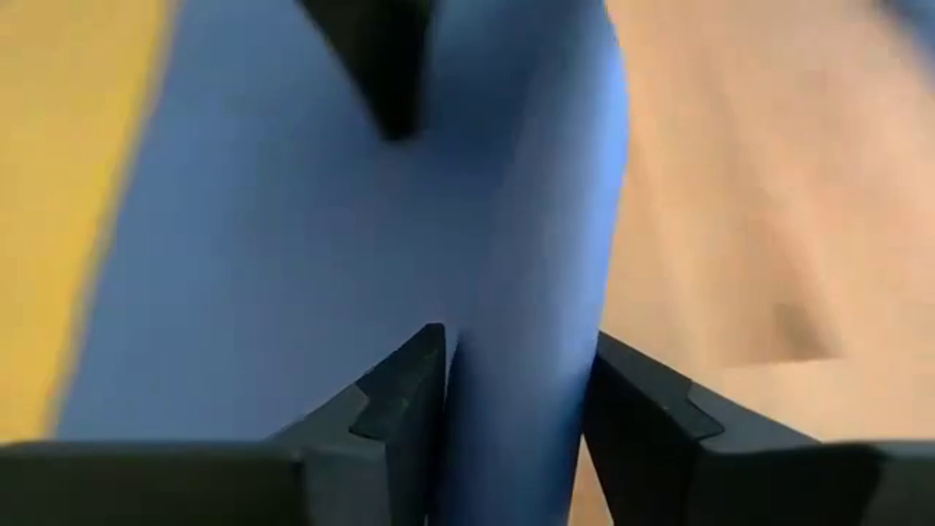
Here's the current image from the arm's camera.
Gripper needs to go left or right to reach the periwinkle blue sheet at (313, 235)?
Left.
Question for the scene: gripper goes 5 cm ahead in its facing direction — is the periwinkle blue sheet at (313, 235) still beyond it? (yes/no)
Yes.
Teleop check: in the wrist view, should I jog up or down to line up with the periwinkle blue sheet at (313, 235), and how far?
0.4 cm up.
